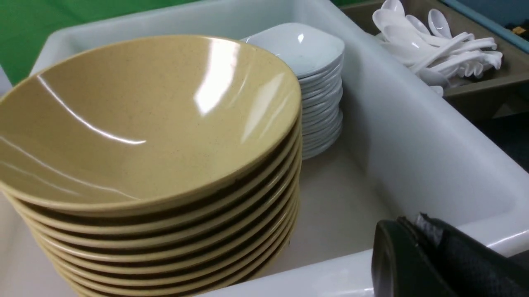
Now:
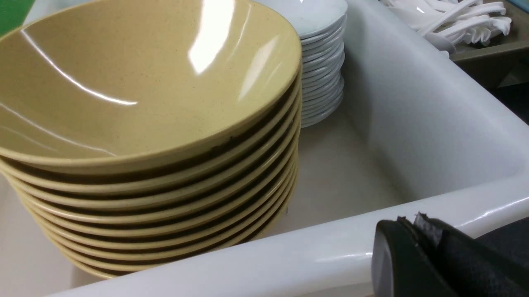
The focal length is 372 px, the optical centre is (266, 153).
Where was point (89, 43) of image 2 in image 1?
[100, 84]
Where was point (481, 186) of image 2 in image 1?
[475, 223]
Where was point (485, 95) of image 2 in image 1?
[477, 133]
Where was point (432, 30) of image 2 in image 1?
[426, 64]
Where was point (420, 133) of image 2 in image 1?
[416, 167]
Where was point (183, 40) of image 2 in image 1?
[189, 80]
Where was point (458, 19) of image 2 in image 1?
[451, 53]
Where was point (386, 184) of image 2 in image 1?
[386, 215]
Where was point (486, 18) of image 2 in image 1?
[478, 53]
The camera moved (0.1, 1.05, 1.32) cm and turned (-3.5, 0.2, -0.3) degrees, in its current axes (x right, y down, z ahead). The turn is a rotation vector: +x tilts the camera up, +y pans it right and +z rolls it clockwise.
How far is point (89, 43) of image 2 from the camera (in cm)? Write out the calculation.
In image 1: (100, 84)
Lens distortion: small
Corrected for the turn = (100, 84) rotated by (3.5, -0.2, 0.3) degrees = (97, 59)
Parallax in y = 59 - 43 = 16 px
Pixels from centre = 59 - 153 = -94 px
Depth = (focal length × move down - pixels from centre × move ahead) / parallax = (372 × 1.05 - (-94) × 1.32) / 16 = (390.6 - (-124.08)) / 16 = 514.68 / 16 = 32.2 cm
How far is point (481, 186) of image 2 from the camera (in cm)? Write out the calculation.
In image 1: (475, 223)
Lens distortion: small
Corrected for the turn = (475, 223) rotated by (3.5, -0.2, 0.3) degrees = (471, 201)
Parallax in y = 201 - 186 = 15 px
Pixels from centre = 201 - 153 = 48 px
Depth = (focal length × move down - pixels from centre × move ahead) / parallax = (372 × 1.05 - 48 × 1.32) / 15 = (390.6 - 63.36) / 15 = 327.24 / 15 = 21.8 cm
